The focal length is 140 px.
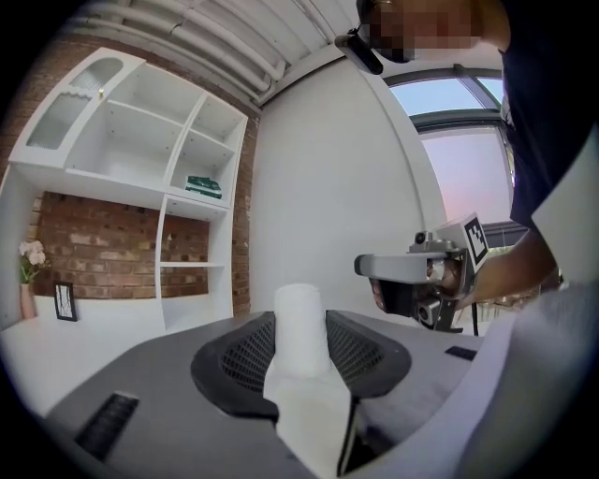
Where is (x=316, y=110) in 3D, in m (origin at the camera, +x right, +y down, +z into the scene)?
(0.118, -0.942, 0.820)

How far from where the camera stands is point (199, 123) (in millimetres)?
666

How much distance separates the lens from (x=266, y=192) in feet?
3.286

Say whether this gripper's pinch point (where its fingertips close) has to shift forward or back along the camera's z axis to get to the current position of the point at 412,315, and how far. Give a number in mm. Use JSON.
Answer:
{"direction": "forward", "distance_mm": 50}

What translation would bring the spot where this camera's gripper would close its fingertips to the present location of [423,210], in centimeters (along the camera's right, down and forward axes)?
(47.6, -16.6, 33.9)

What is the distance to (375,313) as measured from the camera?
1.728ft

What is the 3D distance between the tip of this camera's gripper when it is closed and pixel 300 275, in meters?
0.666

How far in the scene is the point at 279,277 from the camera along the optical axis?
848mm

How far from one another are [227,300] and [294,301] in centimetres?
60.9

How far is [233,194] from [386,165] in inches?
29.31

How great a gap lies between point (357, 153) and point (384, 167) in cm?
16.6

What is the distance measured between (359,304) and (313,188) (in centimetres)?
64.3

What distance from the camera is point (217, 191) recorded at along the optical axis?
0.581 m

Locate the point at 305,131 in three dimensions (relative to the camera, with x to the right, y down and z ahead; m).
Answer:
(0.035, -0.762, 0.853)

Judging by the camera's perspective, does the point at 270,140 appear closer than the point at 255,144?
Yes

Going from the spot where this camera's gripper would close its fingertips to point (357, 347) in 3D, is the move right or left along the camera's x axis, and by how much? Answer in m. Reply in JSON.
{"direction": "right", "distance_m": 0.025}

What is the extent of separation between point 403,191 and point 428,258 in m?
0.542

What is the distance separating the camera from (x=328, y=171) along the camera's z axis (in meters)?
0.727

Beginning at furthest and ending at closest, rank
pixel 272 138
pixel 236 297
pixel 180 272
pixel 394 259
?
pixel 272 138, pixel 236 297, pixel 180 272, pixel 394 259

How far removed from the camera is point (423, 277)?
12.1cm

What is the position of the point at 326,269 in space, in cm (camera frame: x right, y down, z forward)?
(12.6, 15.0, 68.1)

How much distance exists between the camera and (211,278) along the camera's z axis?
2.201ft

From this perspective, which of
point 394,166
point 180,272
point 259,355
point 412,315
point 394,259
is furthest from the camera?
point 180,272

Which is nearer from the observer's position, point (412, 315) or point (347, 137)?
point (412, 315)

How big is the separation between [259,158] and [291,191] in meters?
0.567

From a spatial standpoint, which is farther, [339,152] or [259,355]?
[339,152]

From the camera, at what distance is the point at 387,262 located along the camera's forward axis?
0.136 metres
